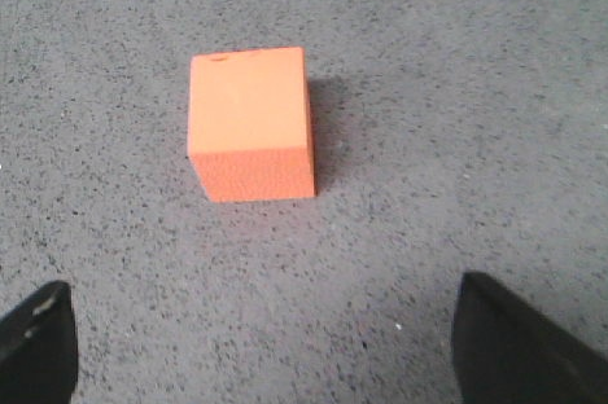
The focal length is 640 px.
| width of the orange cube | 6.0 centimetres |
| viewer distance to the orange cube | 31.5 centimetres |
